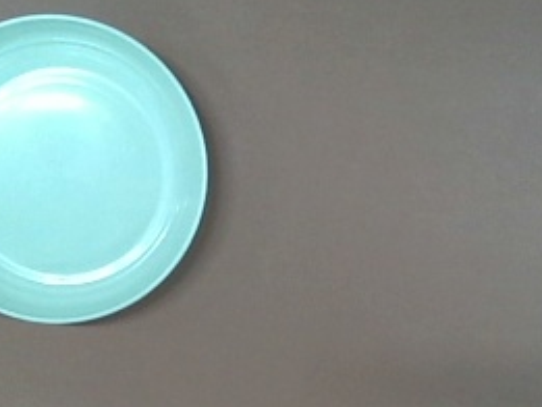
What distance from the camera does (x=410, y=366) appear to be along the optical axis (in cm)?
56.4

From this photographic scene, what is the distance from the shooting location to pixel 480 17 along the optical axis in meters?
0.56

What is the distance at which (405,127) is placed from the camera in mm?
557

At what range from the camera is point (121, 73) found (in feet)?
1.75

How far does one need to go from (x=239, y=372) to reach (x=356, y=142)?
178 mm

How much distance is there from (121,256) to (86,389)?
0.10 m

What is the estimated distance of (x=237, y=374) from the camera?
0.56 m

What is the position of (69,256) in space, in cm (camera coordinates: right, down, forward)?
(-13.7, 3.6, 54.1)

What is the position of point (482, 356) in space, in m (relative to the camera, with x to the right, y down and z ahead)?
(0.149, 0.109, 0.567)

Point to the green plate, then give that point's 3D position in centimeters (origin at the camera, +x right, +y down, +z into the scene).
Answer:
(57, 167), at (-14.4, -2.4, 53.9)

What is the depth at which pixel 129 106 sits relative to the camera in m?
0.54

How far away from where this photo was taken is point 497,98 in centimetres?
56.0

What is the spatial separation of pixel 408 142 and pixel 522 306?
141 mm

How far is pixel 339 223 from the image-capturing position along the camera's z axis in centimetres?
55.7

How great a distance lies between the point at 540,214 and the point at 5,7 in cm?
38.9
